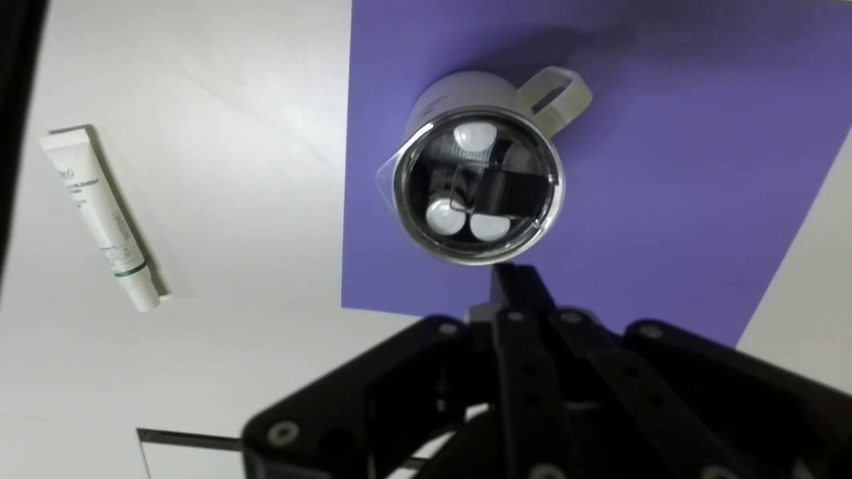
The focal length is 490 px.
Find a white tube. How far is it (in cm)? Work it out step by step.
Pixel: (66, 145)
Endpoints: (61, 133), (149, 308)
Span in the image = √((149 - 61)² + (308 - 133)²) = 196 px
Actual span ≈ 14.1 cm
Distance from the camera = focal length × actual span / span in the image = 490 × 14.1 / 196 = 35.2 cm
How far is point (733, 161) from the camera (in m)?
0.332
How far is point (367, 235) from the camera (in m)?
0.369
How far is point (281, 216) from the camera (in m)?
0.367
